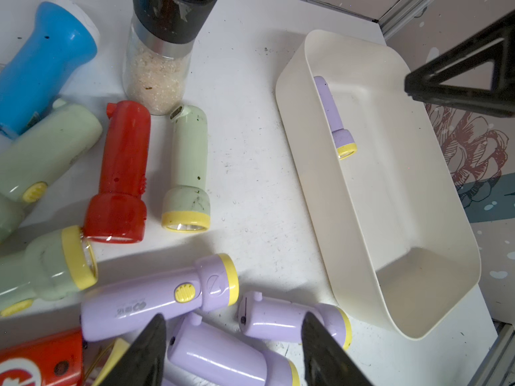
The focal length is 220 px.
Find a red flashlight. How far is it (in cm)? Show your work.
Location: (115, 216)
Endpoints: (111, 242), (138, 103)
Size in the image = √((138 - 111)² + (242 - 103)²) = 142 px
Actual size ≈ 12.0 cm
Depth = focal length · actual size / size in the image = 220 · 12.0 / 142 = 18.6 cm
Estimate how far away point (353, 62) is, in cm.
37.5
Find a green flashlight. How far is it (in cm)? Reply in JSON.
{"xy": [186, 201], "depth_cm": 19.7}
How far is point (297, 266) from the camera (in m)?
0.285
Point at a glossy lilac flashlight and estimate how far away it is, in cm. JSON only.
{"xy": [270, 319], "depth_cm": 21.6}
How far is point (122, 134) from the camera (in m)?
0.196
